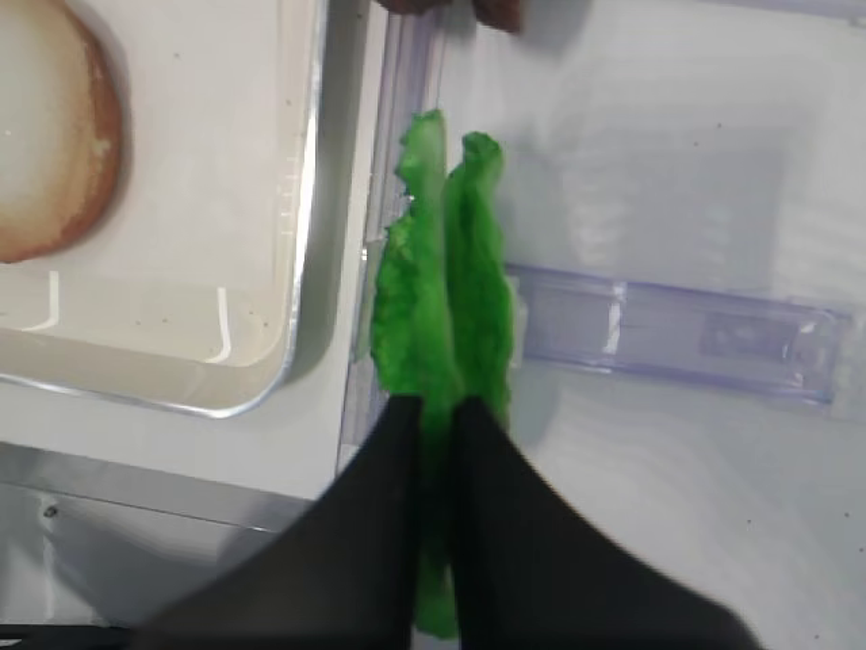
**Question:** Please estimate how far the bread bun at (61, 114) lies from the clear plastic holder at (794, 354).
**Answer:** around 26 centimeters

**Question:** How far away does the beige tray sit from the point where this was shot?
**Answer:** around 24 centimeters

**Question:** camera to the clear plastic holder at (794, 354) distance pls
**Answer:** around 23 centimeters

